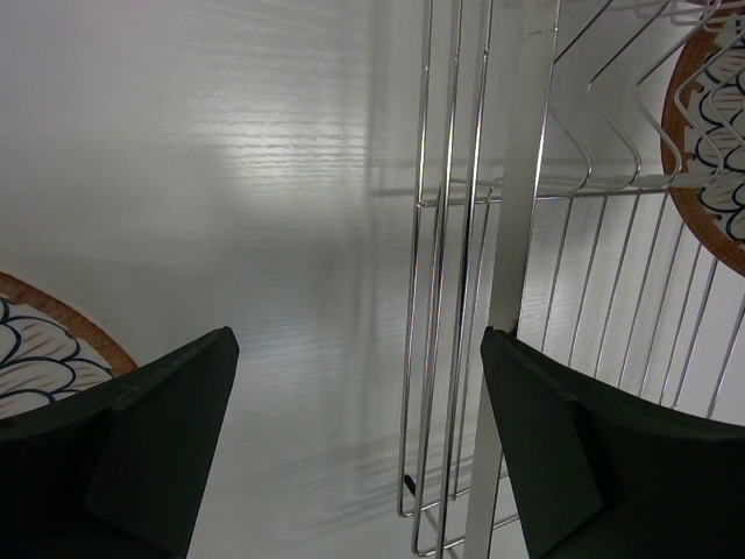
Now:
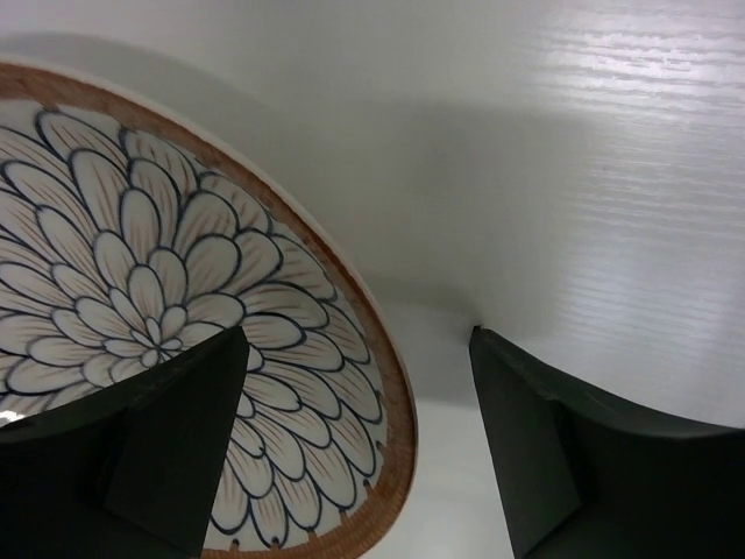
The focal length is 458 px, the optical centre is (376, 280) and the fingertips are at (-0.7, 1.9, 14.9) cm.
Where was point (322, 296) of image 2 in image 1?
[65, 356]
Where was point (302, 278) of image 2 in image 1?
[41, 349]
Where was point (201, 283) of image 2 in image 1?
out of view
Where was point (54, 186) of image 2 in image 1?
out of view
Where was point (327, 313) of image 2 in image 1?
[73, 370]
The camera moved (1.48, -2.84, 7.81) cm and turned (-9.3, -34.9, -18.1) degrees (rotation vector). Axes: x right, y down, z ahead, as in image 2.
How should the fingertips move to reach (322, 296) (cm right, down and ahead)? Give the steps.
In image 1: (65, 356)
Lens distortion: small
Without the rotation = (65, 356) rotated by (9.3, 34.9, 18.1) degrees = (383, 231)
Shift in y = 231 - 296 = -65 px
Pixels from centre = 231 - 280 = -49 px
Depth = (focal length * move down - pixels from centre * move ahead) / shift = (458 * (-2.84) - (-49) * 7.81) / (-65) = (-1300.72 - (-382.69)) / (-65) = -918.03 / (-65) = 14.1 cm
Right of the camera = (x - centre x) * depth / focal length = (322 - 376) * 14.1 / 458 = -1.7 cm
Down from the camera = (y - centre y) * depth / focal length = (296 - 280) * 14.1 / 458 = 0.5 cm
Offset = (right, down, depth) - fingertips = (-1.7, 0.5, 14.1) - (-0.7, 1.9, 14.9) = (-1.0, -1.4, -0.8) cm
Between the fingers? maybe
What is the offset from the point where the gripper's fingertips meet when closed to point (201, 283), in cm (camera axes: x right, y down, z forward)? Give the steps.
In image 1: out of view, so can't triangulate
Estimated depth ≈ 15.1 cm
Right of the camera = (x - centre x) * depth / focal length = (201 - 376) * 15.1 / 458 = -5.8 cm
Down from the camera = (y - centre y) * depth / focal length = (283 - 280) * 15.1 / 458 = 0.1 cm
Offset = (right, down, depth) - fingertips = (-5.8, 0.1, 15.1) - (-0.7, 1.9, 14.9) = (-5.1, -1.8, 0.2) cm
Between the fingers? no
